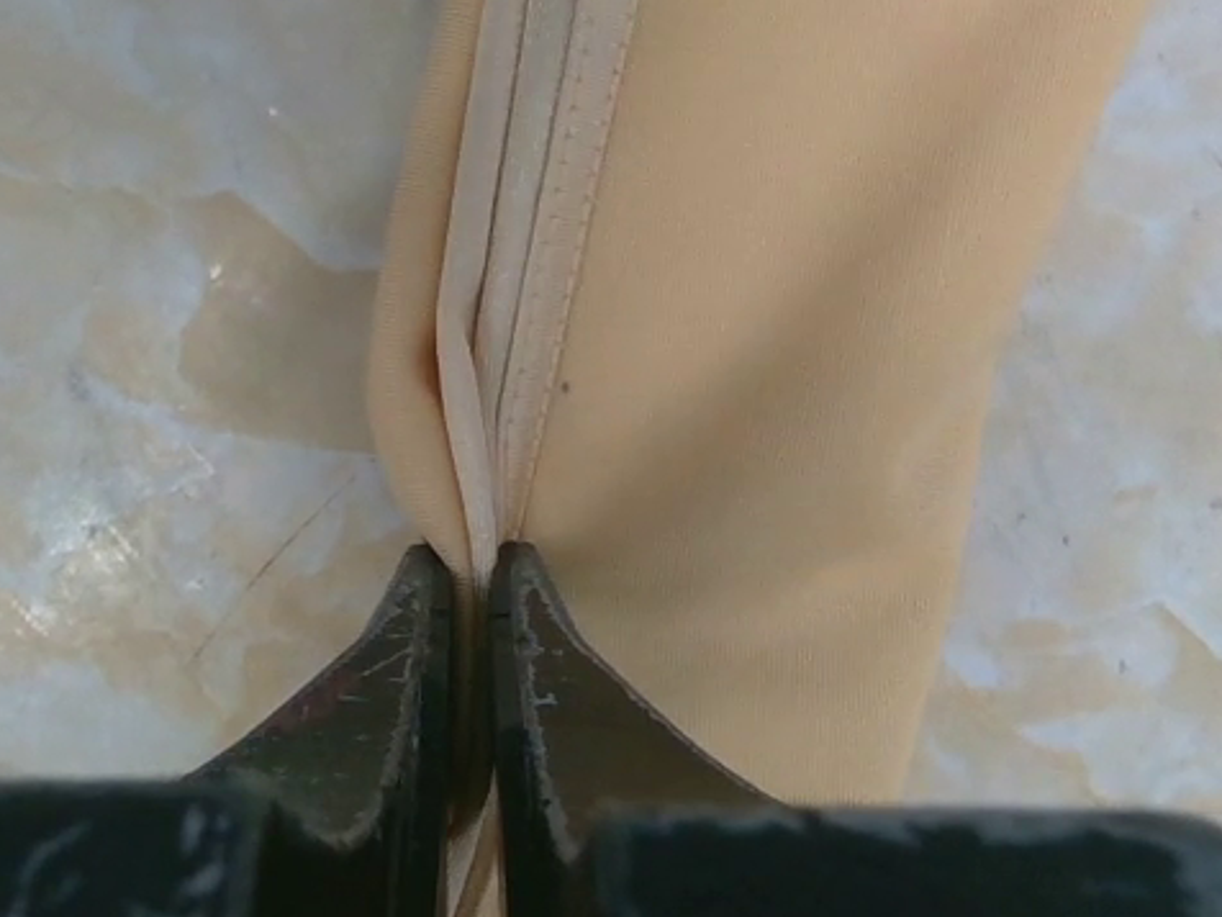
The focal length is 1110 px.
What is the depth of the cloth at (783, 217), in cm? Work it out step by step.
Real span: about 8.6 cm
Edges: (422, 95), (1018, 297)
Span in the image = sqrt((1018 - 422)^2 + (297 - 95)^2) = 629 px
Distance = focal length * real span / span in the image = 1110 * 8.6 / 629 = 15.2 cm
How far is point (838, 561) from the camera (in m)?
0.15
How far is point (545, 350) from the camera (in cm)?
14.3
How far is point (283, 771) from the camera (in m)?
0.08
